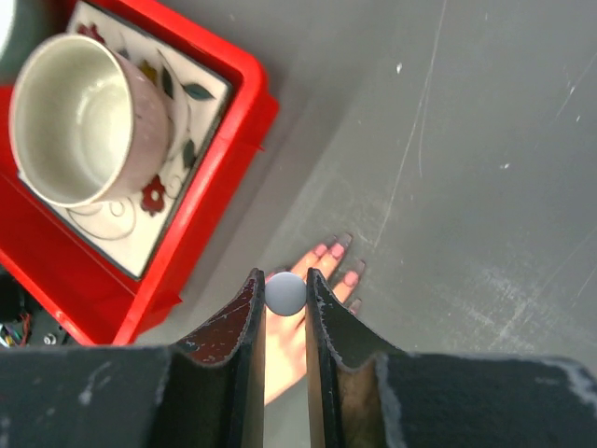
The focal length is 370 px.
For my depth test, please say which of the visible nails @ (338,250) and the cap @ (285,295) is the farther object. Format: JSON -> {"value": "visible nails"}
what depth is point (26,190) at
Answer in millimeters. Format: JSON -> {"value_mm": 452}
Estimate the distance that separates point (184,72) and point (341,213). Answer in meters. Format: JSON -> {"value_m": 0.190}
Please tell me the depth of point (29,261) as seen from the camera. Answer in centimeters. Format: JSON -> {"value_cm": 37.0}
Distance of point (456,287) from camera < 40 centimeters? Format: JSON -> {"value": true}
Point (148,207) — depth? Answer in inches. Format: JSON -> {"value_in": 13.9}
